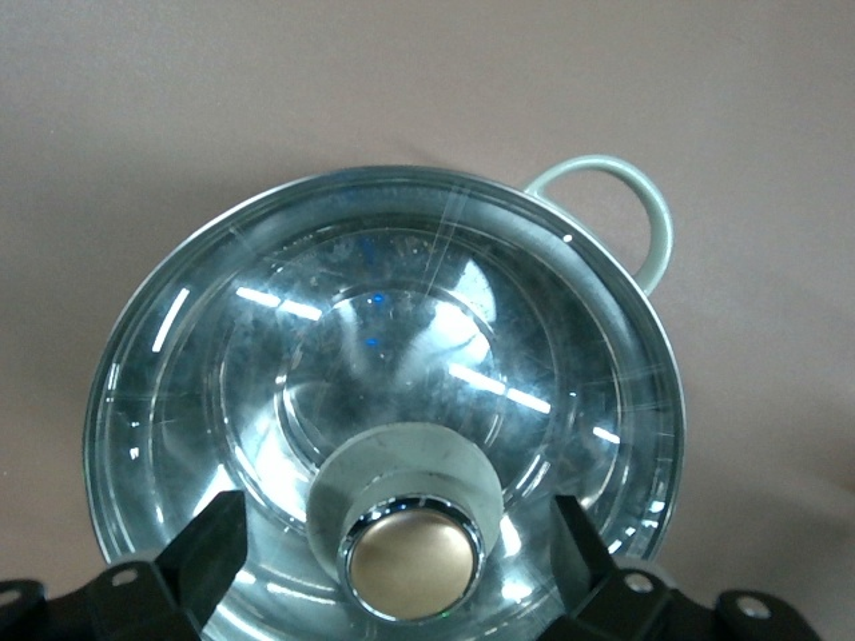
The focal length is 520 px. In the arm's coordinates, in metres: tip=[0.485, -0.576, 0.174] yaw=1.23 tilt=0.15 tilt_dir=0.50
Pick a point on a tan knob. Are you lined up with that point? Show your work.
Tan knob: at (410, 561)
Where the gripper would land: (399, 521)
Gap right in the picture ≈ 0.003 m
Gap up in the picture ≈ -0.004 m
Picture right, in the arm's axes = (cos(yaw), sin(yaw)) = (cos(1.23), sin(1.23)) = (0.334, 0.942)
Picture up, in the arm's axes = (-sin(yaw), cos(yaw)) = (-0.942, 0.334)
Move = gap right · picture right + gap up · picture up = 0.003 · (0.334, 0.942) + (-0.004) · (-0.942, 0.334) = (0.005, 0.001) m
Goal = tip + move = (0.485, -0.576) + (0.005, 0.001) = (0.490, -0.575) m
Distance to move = √(0.005² + 0.001²) = 0.005 m
Lined up (within 0.02 m)? 0.005 < 0.02, so yes
